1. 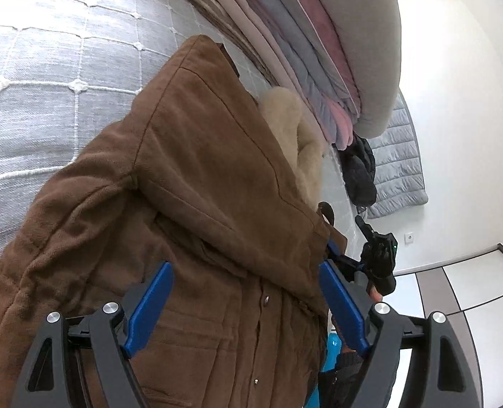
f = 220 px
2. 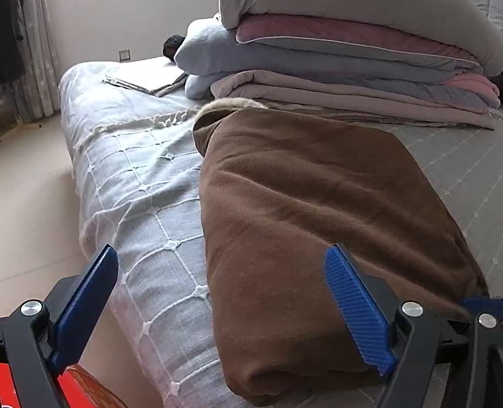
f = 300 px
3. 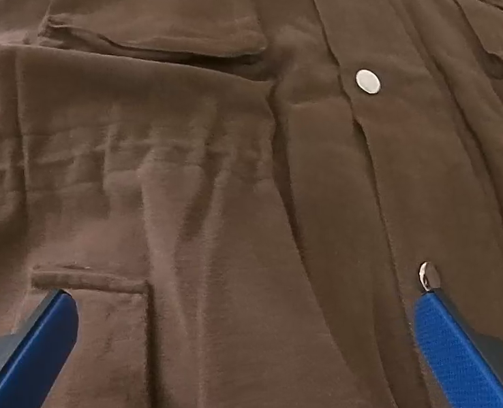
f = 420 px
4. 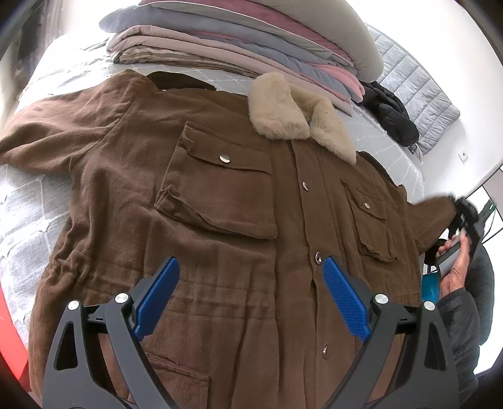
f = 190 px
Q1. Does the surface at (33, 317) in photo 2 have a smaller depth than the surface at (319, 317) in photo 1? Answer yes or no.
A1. Yes.

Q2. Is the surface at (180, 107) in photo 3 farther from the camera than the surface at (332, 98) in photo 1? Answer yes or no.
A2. No.

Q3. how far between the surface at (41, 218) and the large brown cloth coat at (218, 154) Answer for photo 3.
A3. 88 mm.

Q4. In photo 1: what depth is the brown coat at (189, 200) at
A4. 193 mm.

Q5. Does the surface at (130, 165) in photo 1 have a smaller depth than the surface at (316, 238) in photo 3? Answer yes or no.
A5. Yes.

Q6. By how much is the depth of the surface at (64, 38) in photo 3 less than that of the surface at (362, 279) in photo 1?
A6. 191 mm.

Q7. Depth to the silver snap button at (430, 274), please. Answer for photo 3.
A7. 174 mm.

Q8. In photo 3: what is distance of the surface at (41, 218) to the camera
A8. 170 mm.

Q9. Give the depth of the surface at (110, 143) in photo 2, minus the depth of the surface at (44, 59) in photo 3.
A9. 326 mm.

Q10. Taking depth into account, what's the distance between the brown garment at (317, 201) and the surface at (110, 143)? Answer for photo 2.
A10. 431 mm.

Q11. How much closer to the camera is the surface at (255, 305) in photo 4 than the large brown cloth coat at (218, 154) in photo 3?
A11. 28 mm.

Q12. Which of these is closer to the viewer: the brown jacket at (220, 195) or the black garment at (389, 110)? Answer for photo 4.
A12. The brown jacket.

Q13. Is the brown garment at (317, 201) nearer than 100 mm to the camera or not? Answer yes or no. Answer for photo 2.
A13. No.

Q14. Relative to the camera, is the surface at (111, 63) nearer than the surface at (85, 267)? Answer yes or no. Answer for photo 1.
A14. No.

